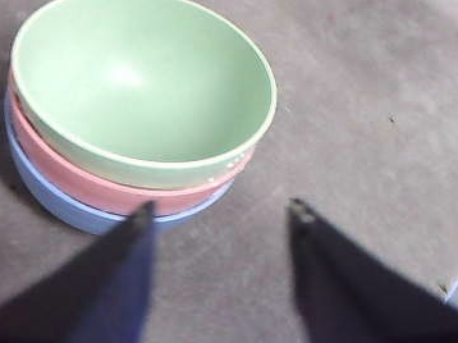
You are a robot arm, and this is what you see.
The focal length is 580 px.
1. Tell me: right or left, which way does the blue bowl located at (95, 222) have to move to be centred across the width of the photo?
right
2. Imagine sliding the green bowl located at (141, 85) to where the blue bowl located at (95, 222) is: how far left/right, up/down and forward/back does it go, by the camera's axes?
left by 1.1 cm, down by 7.9 cm and back by 9.8 cm
